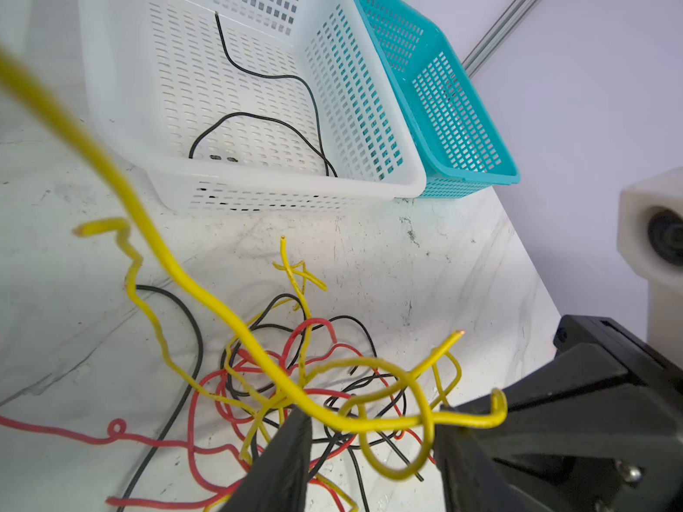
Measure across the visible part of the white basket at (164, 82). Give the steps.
True span ≈ 27.2 cm
Edges: (89, 106), (399, 106)
Span in the image = 399 − 89 = 310 px
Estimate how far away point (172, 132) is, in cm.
27.6
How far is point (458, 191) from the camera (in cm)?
49.0
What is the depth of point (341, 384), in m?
0.279
